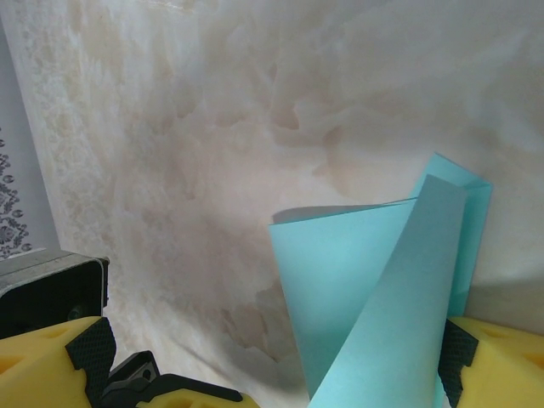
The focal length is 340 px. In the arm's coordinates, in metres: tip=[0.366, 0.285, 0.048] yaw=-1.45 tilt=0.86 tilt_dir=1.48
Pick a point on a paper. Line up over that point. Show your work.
Paper: pixel (414, 280)
Spot straight below the gripper: (350, 289)
Error right in the image: about 0.026 m
Error up in the image: about 0.019 m
Image right, in the arm's axes = (cos(yaw), sin(yaw)) = (cos(-1.45), sin(-1.45)) = (0.121, -0.993)
Image up, in the arm's axes = (-sin(yaw), cos(yaw)) = (0.993, 0.121)
Move = error right * image right + error up * image up = 0.026 * (0.121, -0.993) + 0.019 * (0.993, 0.121) = (0.022, -0.024) m
Goal = tip + move = (0.366, 0.285) + (0.022, -0.024) = (0.388, 0.261) m
Distance to move = sqrt(0.022^2 + (-0.024)^2) = 0.033 m
Lined up to begin with (within 0.02 m)? 0.033 >= 0.02, so no
